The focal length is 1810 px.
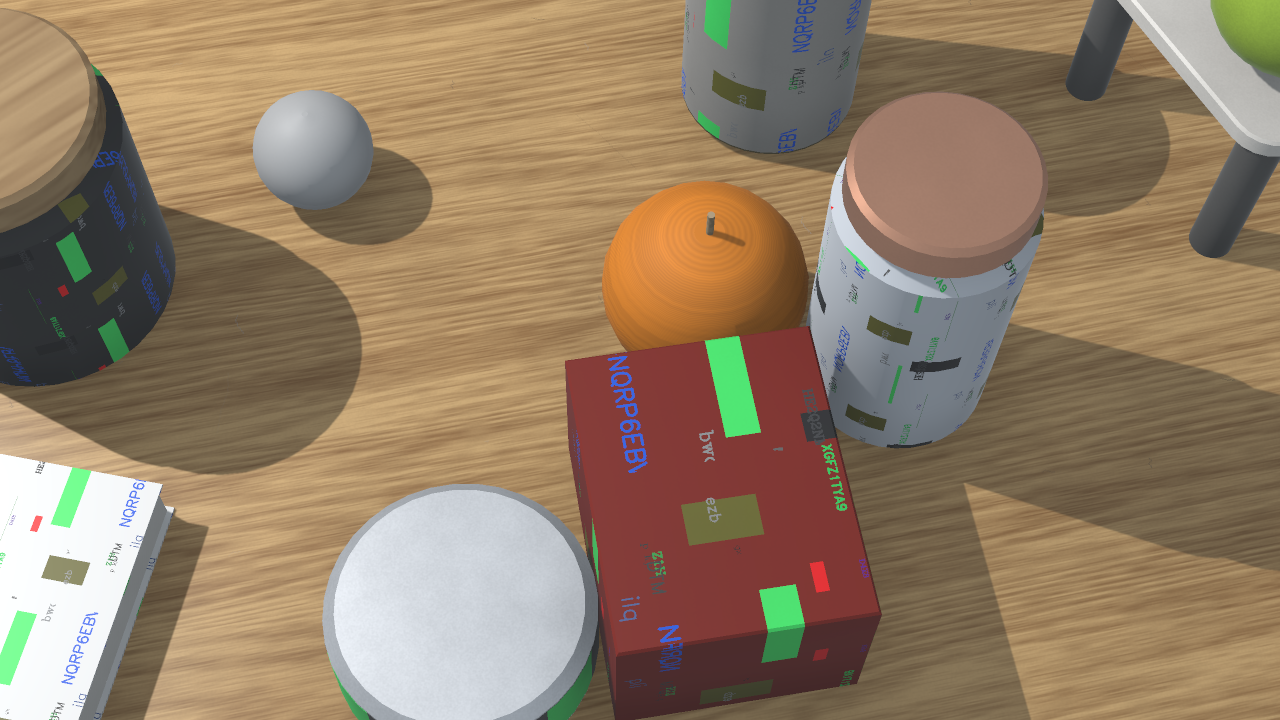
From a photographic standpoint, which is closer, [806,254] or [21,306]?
[21,306]

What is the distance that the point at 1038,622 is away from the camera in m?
0.59

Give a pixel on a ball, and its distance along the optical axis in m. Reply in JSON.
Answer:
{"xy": [313, 149], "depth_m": 0.633}

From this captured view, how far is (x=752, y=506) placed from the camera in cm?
54.2

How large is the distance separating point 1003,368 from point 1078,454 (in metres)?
0.04

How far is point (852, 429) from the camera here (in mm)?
613

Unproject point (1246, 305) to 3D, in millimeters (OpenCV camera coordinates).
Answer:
(218, -20, 653)

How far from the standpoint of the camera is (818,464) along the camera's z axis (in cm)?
55.0

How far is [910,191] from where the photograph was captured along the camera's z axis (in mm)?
524

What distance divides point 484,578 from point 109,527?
0.412ft

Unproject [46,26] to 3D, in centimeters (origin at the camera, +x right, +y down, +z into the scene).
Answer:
(-18.7, -10.5, 57.2)

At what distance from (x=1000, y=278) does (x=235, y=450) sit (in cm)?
26.5

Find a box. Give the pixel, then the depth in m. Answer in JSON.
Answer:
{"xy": [718, 523], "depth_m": 0.540}

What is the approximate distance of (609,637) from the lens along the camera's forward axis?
53.9 cm

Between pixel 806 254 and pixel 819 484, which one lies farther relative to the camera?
pixel 806 254

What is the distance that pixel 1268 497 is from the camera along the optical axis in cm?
61.6

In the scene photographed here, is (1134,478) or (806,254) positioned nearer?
(1134,478)

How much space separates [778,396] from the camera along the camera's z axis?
0.56 metres

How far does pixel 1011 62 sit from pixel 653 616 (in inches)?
11.69
